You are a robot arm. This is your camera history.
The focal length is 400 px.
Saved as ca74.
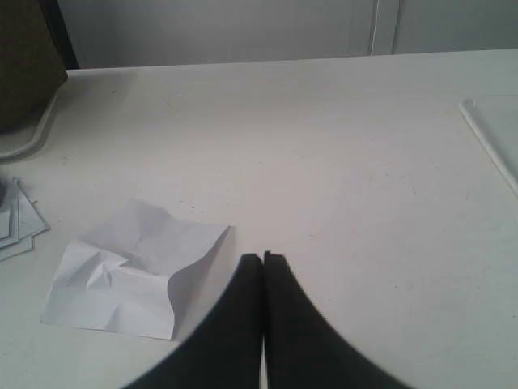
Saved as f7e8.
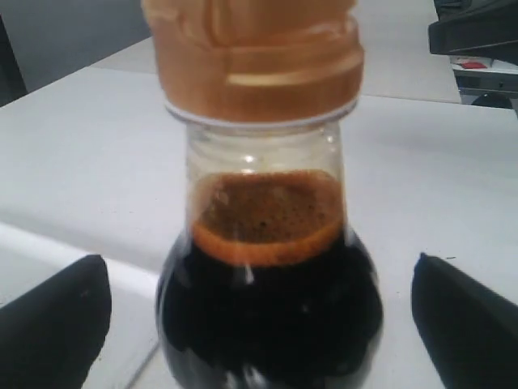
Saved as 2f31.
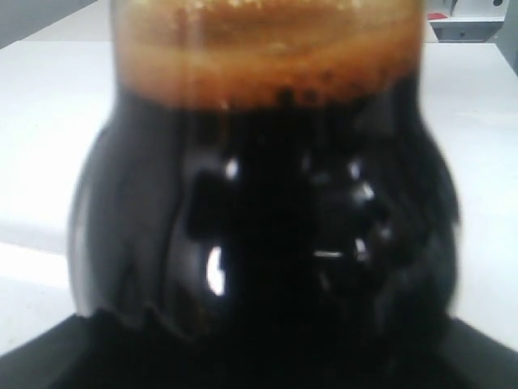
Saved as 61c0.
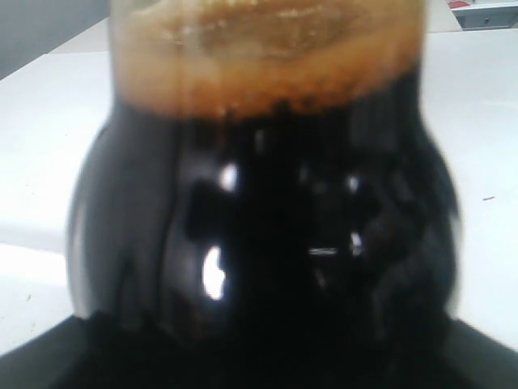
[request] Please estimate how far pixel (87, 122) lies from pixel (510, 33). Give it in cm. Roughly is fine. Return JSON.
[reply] {"value_cm": 53}
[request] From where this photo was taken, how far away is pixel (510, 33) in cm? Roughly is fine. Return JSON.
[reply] {"value_cm": 50}
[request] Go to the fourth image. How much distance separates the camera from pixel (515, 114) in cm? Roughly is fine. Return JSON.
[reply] {"value_cm": 35}
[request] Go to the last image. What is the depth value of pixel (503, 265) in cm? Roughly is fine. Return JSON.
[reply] {"value_cm": 23}
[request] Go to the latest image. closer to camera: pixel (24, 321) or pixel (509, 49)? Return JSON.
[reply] {"value": "pixel (24, 321)"}
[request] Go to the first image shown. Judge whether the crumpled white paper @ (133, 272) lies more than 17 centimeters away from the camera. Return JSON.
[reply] {"value": true}
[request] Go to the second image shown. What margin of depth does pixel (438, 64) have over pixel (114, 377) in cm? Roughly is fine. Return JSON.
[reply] {"value_cm": 49}
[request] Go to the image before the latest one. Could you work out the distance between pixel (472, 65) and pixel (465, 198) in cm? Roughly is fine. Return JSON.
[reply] {"value_cm": 26}
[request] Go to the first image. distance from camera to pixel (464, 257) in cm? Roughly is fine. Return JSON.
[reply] {"value_cm": 33}
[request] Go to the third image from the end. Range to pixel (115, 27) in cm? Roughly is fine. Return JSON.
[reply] {"value_cm": 139}
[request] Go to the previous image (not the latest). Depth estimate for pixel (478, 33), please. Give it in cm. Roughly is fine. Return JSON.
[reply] {"value_cm": 240}
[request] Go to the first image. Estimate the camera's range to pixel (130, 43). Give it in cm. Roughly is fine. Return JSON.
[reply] {"value_cm": 110}
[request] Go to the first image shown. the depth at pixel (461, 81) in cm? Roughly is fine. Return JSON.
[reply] {"value_cm": 60}
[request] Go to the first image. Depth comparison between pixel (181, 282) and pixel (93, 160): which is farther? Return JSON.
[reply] {"value": "pixel (93, 160)"}
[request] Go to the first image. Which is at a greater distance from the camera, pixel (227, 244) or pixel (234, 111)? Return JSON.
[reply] {"value": "pixel (234, 111)"}
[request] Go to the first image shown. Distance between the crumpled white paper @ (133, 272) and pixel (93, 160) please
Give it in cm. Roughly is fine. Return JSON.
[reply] {"value_cm": 21}
